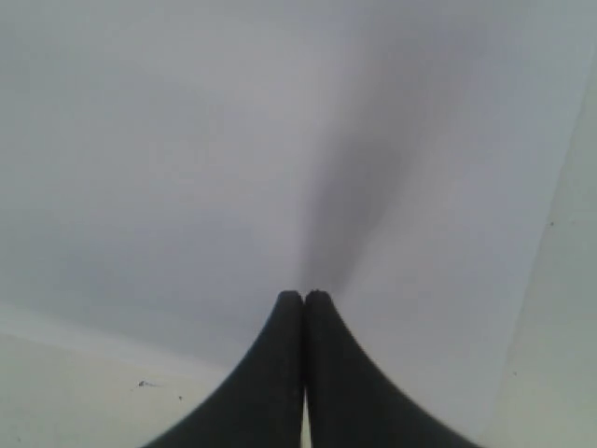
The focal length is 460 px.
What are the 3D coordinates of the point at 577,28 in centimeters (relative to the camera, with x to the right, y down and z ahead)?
(8.2, -5.1, 13.6)

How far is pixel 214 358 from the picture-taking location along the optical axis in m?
0.137

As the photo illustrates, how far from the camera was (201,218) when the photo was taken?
13.7cm

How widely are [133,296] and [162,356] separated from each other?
20 mm

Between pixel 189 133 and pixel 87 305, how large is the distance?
59 millimetres

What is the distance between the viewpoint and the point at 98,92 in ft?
0.447

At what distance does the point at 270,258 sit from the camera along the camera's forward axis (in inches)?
5.39

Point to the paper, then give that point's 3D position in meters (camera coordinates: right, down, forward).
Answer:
(187, 140), at (-0.033, -0.019, 0.137)

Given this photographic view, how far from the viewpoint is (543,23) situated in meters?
0.136

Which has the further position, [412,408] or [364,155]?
[364,155]

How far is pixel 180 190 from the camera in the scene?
0.137 metres

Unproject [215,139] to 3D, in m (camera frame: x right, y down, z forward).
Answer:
(-0.025, -0.019, 0.137)

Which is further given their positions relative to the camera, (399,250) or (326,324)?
(399,250)

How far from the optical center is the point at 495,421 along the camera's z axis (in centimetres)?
13.7

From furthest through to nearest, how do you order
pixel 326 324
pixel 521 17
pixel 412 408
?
pixel 521 17, pixel 326 324, pixel 412 408

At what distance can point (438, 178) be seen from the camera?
13.6cm

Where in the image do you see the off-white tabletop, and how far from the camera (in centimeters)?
(569, 327), 13.6 centimeters

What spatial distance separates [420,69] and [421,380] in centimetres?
9.2

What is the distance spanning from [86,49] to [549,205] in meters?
0.143
